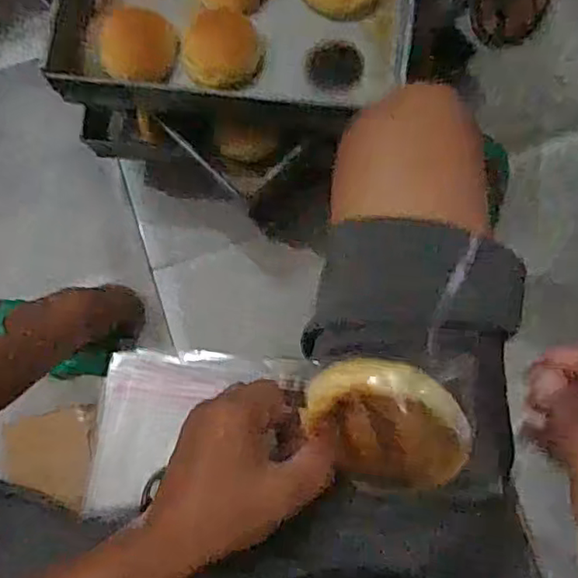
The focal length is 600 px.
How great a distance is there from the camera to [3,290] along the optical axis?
999mm

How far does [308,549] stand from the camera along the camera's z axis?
36.4 centimetres

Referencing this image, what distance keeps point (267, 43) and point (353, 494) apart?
1.917 feet

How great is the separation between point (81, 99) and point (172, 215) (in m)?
0.231

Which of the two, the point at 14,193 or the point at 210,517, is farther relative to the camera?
the point at 14,193

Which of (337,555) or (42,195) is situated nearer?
(337,555)

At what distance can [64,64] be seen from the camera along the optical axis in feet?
2.427

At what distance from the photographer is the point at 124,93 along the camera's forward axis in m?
0.749

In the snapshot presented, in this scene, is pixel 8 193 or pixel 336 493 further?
pixel 8 193

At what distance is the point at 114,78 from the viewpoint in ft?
2.415

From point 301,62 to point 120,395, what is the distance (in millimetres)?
475

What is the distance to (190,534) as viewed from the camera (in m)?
0.338

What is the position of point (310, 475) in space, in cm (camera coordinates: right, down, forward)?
(1.3, 11.5, 36.4)

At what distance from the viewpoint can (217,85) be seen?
0.764 metres

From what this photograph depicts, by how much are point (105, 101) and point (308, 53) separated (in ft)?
0.848

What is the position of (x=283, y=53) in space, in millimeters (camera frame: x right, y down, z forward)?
(-9, -289, 766)

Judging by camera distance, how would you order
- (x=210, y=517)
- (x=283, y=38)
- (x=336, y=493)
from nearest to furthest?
1. (x=210, y=517)
2. (x=336, y=493)
3. (x=283, y=38)

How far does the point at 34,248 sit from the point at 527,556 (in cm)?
90.6

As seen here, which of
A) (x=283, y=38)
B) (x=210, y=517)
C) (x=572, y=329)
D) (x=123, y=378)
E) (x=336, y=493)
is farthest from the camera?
(x=572, y=329)

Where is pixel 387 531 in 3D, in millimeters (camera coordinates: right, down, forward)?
(61, 152, 371)

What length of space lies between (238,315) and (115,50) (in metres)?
0.405

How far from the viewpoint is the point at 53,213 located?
3.338 feet

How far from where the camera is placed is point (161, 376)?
1.674ft
